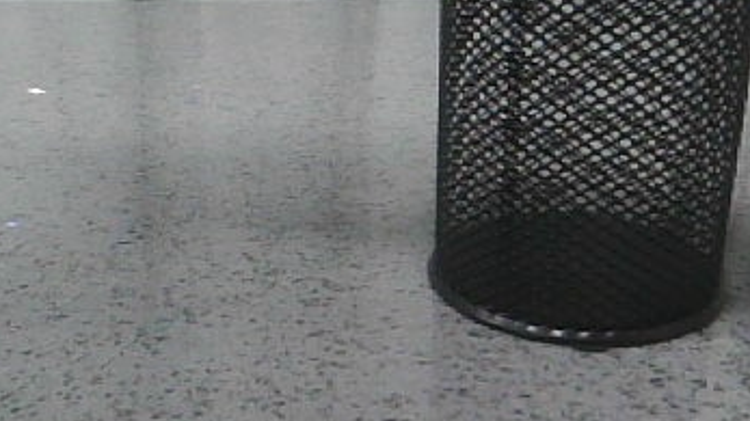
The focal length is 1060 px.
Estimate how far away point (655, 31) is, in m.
0.239
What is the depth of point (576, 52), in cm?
24.2
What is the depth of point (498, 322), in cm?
27.6
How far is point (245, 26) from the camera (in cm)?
68.0
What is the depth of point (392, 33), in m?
0.687
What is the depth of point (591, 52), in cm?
24.1
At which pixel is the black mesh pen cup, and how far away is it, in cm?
(597, 65), 24.3 cm
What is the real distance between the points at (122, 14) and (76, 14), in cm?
2.8
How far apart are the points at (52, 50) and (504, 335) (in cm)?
48.9
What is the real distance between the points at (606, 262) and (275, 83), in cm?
46.1
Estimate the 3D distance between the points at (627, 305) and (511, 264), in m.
0.031
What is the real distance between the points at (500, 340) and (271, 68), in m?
0.447
